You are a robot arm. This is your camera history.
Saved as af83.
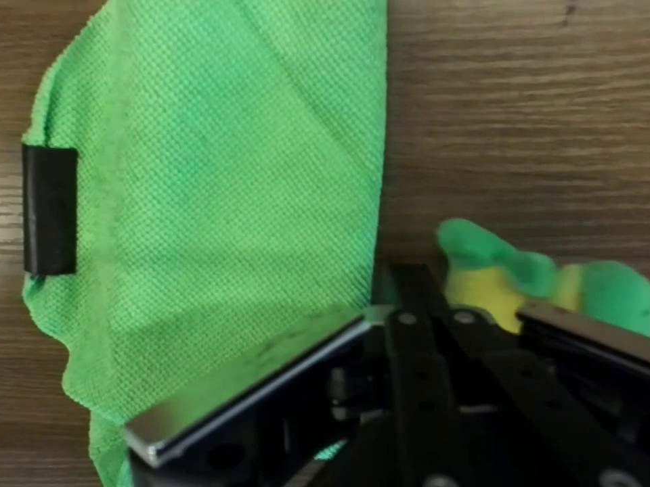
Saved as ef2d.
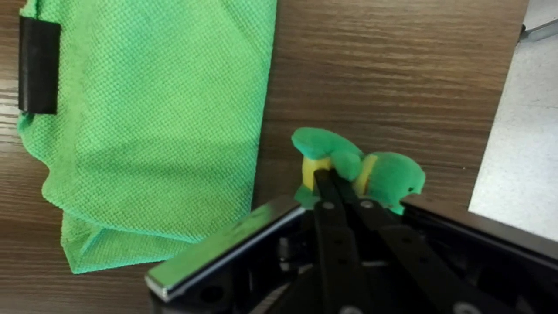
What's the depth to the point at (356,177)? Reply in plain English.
The point at (356,177) sits about 0.152 metres away.
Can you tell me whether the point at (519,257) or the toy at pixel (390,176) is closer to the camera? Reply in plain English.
It's the point at (519,257).
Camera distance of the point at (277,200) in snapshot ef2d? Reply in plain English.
Roughly 0.125 metres from the viewpoint.
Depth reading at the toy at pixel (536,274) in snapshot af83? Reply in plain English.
I'd say 0.152 metres.
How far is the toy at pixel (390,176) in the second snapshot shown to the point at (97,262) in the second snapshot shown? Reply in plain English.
0.178 metres
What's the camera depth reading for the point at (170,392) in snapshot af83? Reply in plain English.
The camera is 0.183 metres from the point at (170,392) in snapshot af83.
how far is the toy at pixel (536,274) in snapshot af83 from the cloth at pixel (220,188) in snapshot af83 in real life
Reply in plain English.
It comes to 0.106 metres.
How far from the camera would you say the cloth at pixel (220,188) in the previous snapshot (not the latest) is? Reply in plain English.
Depth: 0.171 metres.
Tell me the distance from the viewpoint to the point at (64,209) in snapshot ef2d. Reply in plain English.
It's about 0.174 metres away.
